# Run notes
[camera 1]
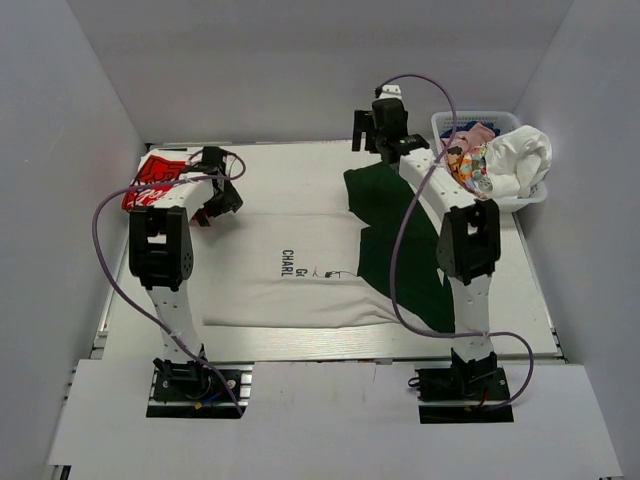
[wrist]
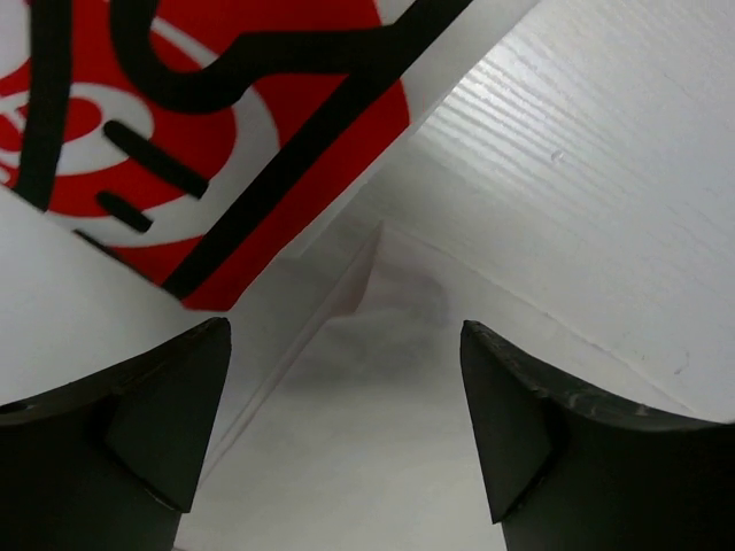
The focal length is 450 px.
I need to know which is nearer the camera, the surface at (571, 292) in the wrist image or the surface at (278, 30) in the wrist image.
The surface at (278, 30) in the wrist image
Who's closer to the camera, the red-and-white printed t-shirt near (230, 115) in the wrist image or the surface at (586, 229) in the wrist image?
The red-and-white printed t-shirt near (230, 115) in the wrist image
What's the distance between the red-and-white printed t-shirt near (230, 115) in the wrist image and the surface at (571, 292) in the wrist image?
About 14.0 cm
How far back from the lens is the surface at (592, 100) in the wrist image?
About 14.4 cm
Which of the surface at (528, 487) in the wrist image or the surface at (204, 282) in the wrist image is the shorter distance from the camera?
The surface at (528, 487) in the wrist image
